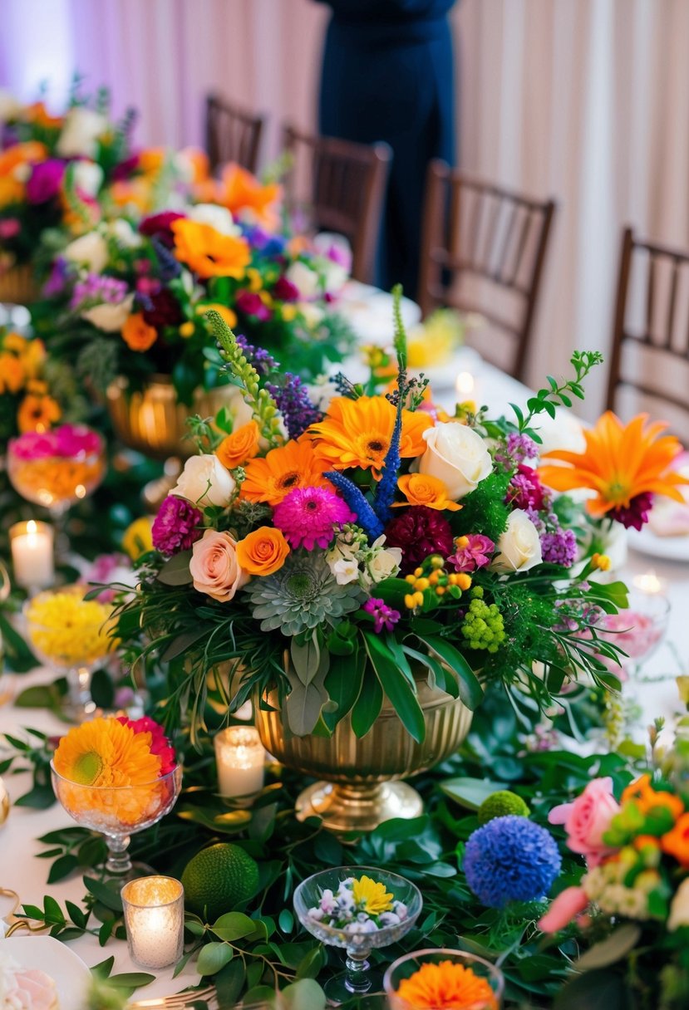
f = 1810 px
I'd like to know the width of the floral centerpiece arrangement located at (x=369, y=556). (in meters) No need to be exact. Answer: 0.4 m
